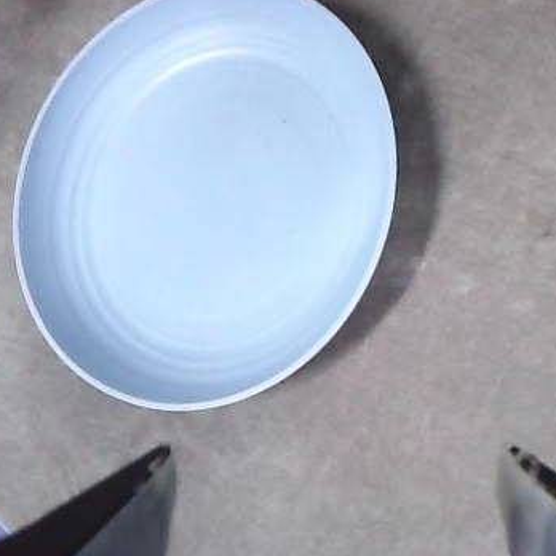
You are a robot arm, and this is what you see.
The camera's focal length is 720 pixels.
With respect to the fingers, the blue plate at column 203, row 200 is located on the left.
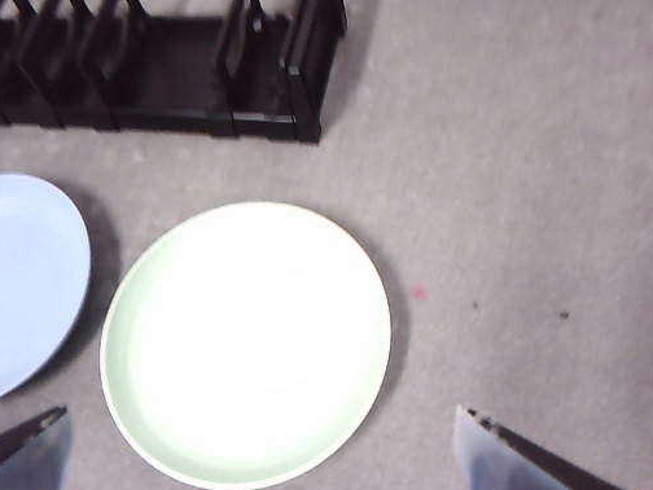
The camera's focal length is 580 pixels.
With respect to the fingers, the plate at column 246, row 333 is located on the left.
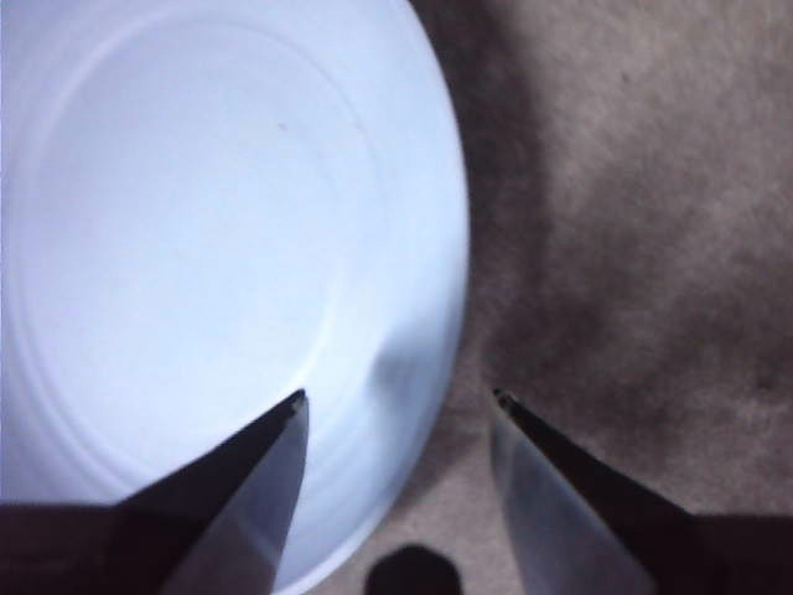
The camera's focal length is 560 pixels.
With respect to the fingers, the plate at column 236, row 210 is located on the left.
